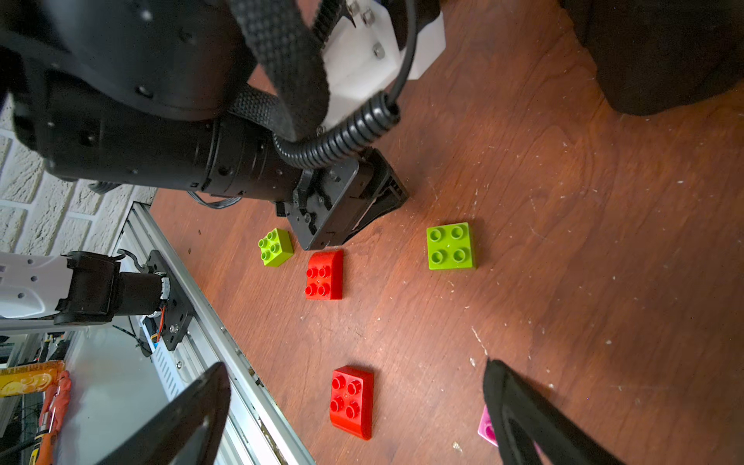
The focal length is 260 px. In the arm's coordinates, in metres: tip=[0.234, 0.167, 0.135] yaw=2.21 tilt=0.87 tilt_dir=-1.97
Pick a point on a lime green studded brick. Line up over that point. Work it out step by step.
Lime green studded brick: pixel (448, 239)
Spot straight below the gripper: (445, 337)
Offset right in the image: about 0.011 m
Offset up in the image: about 0.068 m
Image right, in the arm's axes = (cos(yaw), sin(yaw)) = (cos(2.21), sin(2.21)) = (-0.597, 0.803)
Image up, in the arm's axes = (-sin(yaw), cos(yaw)) = (-0.803, -0.597)
Move = offset right * image right + offset up * image up = 0.011 * (-0.597, 0.803) + 0.068 * (-0.803, -0.597) = (-0.061, -0.032) m
Target = tip + move = (0.234, 0.167) + (-0.061, -0.032) = (0.173, 0.135) m
Distance to move = sqrt((-0.061)^2 + (-0.032)^2) = 0.069 m
Lined up before moving (within 0.02 m)? 0.069 >= 0.02, so no
